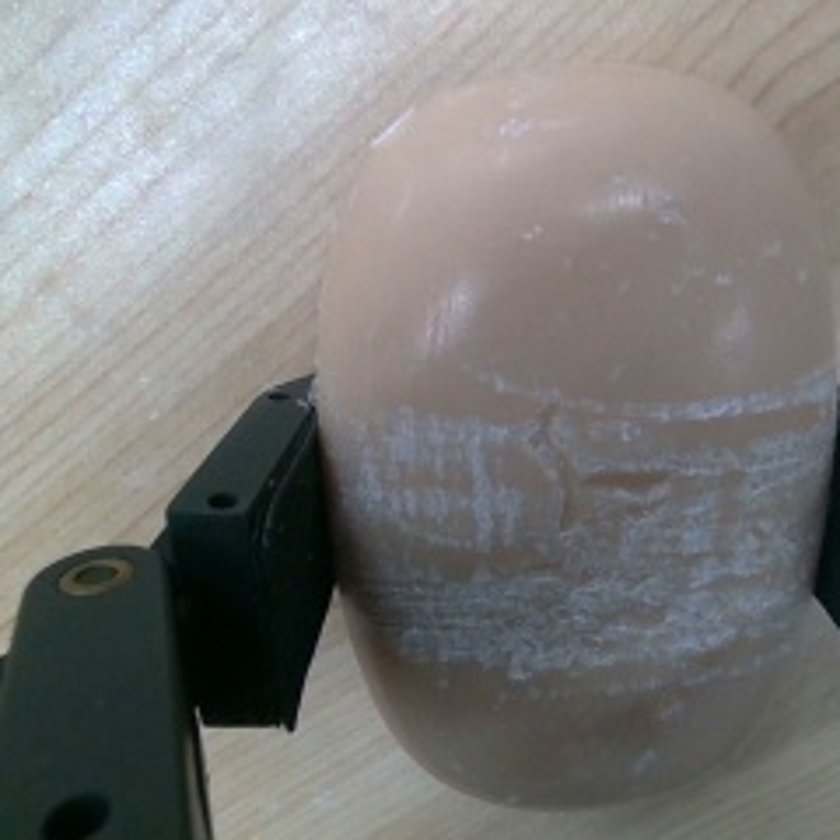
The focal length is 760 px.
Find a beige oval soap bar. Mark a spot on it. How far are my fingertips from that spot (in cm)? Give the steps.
Where the fingertips would meet: pixel (559, 463), depth ≈ 11.2 cm
Beige oval soap bar: pixel (575, 386), depth ≈ 6.6 cm
Forward = object depth − fingertip depth = 6.6 − 11.2 = -4.6 cm
Right of the fingertips ≈ -0.3 cm
Down from the fingertips ≈ -0.9 cm
Distance = √(forward² + right² + down²) = √((-4.6)² + (-0.3)² + (-0.9)²) = 4.7 cm
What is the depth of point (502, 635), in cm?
7.4
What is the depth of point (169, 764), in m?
0.049
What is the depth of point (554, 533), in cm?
7.0
